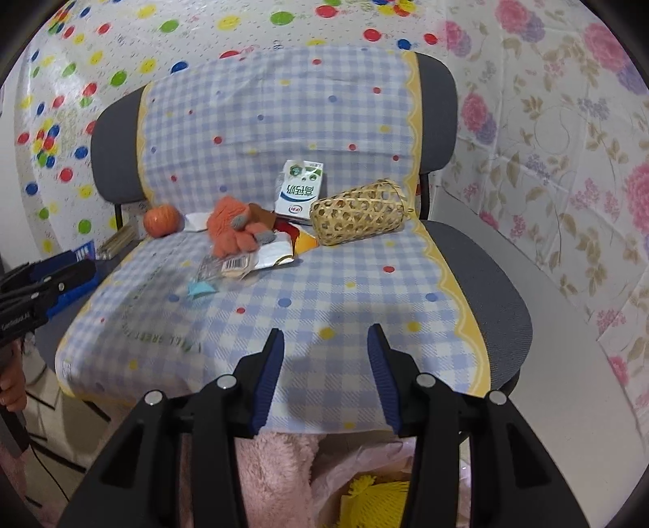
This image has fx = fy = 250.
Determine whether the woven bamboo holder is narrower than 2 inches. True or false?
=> False
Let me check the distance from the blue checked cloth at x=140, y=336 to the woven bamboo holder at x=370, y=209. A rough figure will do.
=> 13 inches
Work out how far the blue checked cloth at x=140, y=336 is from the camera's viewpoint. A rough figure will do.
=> 9 inches
